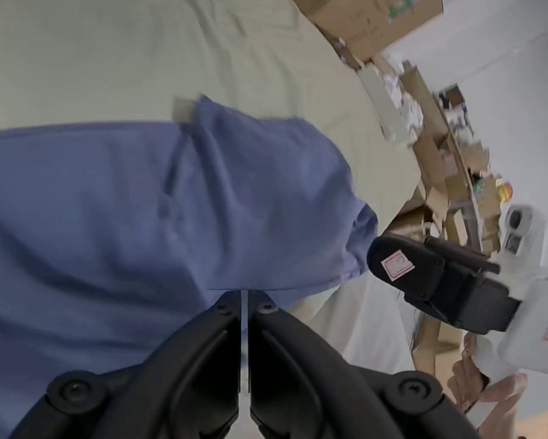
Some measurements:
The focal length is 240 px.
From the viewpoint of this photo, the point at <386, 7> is 22 in away.
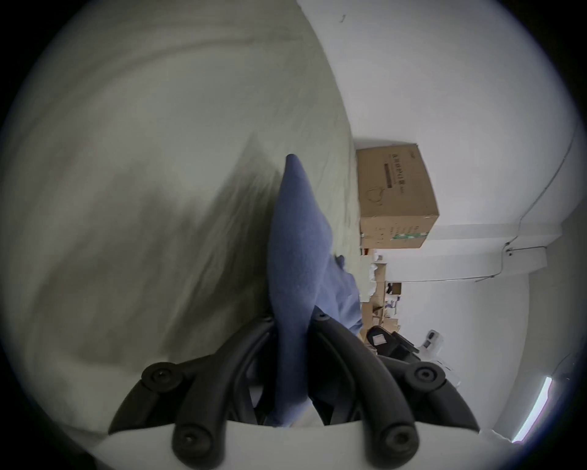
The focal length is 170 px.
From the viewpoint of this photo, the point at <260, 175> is 6 in away.
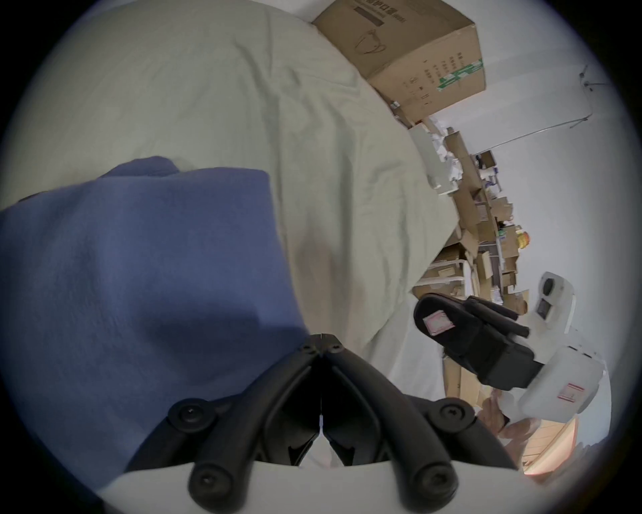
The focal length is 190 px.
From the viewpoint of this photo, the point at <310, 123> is 8 in away.
